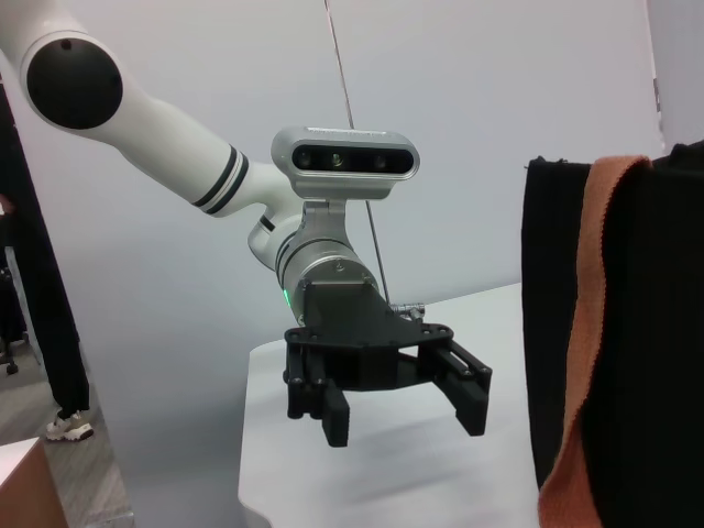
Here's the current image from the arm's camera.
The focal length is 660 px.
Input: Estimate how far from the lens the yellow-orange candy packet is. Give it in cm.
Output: This image doesn't seem to have a yellow-orange candy packet in it.
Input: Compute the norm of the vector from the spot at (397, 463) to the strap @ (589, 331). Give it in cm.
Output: approx 23.9 cm
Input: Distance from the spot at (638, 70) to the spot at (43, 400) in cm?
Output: Roughly 298.4 cm.
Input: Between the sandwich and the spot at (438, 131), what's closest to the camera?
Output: I don't see a sandwich.
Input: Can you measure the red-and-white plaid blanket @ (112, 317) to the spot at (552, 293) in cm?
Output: There isn't a red-and-white plaid blanket in this view.
